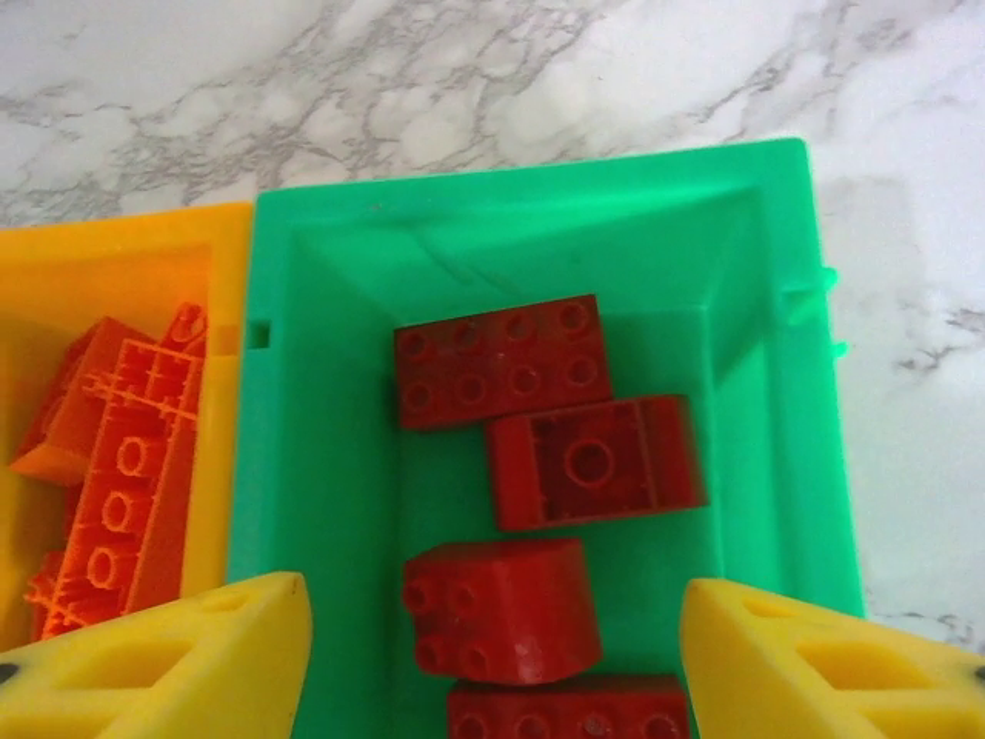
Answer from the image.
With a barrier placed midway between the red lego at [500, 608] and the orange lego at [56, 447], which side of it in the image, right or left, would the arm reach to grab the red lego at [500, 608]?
Right.
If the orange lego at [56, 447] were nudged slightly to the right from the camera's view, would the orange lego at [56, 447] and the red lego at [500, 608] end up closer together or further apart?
Closer together.
